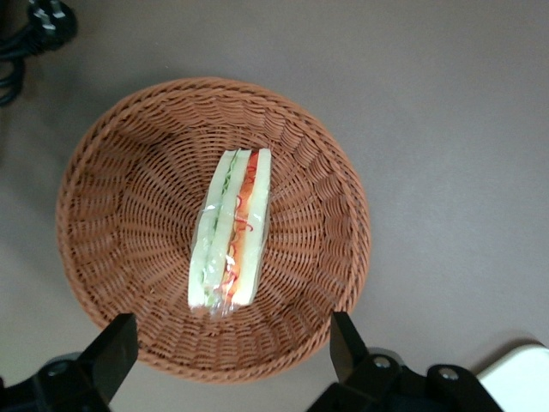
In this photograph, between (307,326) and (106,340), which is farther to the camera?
(307,326)

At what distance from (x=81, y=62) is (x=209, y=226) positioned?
0.745 ft

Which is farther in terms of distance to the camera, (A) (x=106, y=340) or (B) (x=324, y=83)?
(B) (x=324, y=83)

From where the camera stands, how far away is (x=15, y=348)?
0.403 meters

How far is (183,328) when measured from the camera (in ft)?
1.200

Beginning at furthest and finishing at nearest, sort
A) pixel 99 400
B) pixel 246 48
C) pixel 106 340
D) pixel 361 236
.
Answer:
pixel 246 48
pixel 361 236
pixel 106 340
pixel 99 400

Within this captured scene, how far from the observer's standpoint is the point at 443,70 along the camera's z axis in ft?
1.040

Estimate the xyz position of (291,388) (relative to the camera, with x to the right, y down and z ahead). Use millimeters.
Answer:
(17, 213, 396)

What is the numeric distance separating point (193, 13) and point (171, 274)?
0.264 m

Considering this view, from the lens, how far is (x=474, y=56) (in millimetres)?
313

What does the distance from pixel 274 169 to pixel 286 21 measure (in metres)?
0.141

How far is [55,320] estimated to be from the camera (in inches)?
15.50

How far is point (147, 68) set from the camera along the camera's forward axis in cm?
33.0

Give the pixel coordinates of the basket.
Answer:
[129,171]

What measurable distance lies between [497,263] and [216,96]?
33.5 centimetres

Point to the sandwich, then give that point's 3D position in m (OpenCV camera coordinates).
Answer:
(231, 228), at (-0.036, 0.014, 0.259)

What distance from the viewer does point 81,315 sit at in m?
0.391

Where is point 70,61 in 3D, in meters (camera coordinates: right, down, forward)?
(-0.207, -0.150, 0.332)

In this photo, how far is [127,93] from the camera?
0.336 metres
